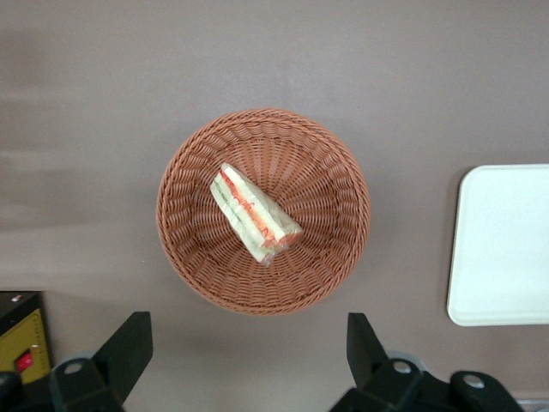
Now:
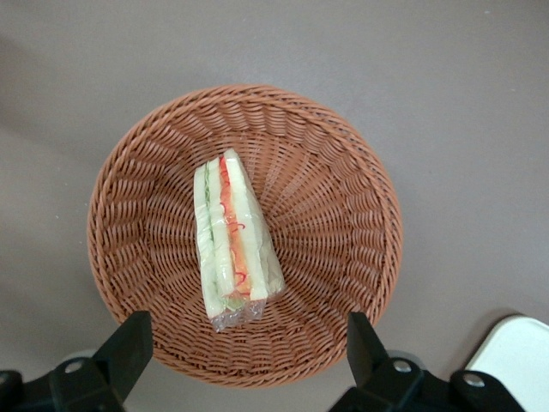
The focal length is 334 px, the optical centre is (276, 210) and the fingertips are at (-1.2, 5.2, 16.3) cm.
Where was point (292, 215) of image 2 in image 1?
[283, 182]
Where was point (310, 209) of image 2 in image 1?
[292, 173]
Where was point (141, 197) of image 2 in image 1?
[186, 222]
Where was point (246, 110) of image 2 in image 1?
[220, 134]
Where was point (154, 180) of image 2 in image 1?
[189, 207]
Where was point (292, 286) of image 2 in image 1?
[308, 227]
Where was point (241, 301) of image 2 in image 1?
[272, 244]
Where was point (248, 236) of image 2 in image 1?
[258, 207]
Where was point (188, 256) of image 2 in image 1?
[233, 243]
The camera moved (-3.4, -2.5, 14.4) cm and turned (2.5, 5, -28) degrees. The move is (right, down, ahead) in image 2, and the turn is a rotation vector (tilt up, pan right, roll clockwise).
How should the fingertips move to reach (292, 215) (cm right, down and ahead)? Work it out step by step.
In image 1: (283, 182)
Lens distortion: small
Corrected for the turn = (283, 182) rotated by (-2.5, -5, 28) degrees = (264, 196)
Disparity in x = 264 - 292 = -28 px
Pixels from centre = 264 - 276 = -12 px
Depth = (focal length * move right - pixels from centre * move ahead) / disparity = (334 * (-3.4) - (-12) * 14.4) / (-28) = (-1135.6 - (-172.8)) / (-28) = -962.8 / (-28) = 34.4 cm
Right of the camera = (x - centre x) * depth / focal length = (292 - 276) * 34.4 / 334 = 1.6 cm
Down from the camera = (y - centre y) * depth / focal length = (215 - 210) * 34.4 / 334 = 0.5 cm
From the fingertips = (right, down, depth) - fingertips = (1.6, 0.5, 34.4) - (-1.2, 5.2, 16.3) = (2.8, -4.7, 18.1) cm
Between the fingers? no
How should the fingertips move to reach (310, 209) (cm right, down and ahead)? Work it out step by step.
In image 1: (292, 173)
Lens distortion: small
Corrected for the turn = (292, 173) rotated by (-2.5, -5, 28) degrees = (276, 192)
Disparity in x = 276 - 310 = -34 px
Pixels from centre = 276 - 276 = 0 px
Depth = (focal length * move right - pixels from centre * move ahead) / disparity = (334 * (-3.4) - 0 * 14.4) / (-34) = (-1135.6 - 0) / (-34) = -1135.6 / (-34) = 33.4 cm
Right of the camera = (x - centre x) * depth / focal length = (310 - 276) * 33.4 / 334 = 3.4 cm
Down from the camera = (y - centre y) * depth / focal length = (209 - 210) * 33.4 / 334 = -0.1 cm
From the fingertips = (right, down, depth) - fingertips = (3.4, -0.1, 33.4) - (-1.2, 5.2, 16.3) = (4.6, -5.3, 17.1) cm
Between the fingers? no
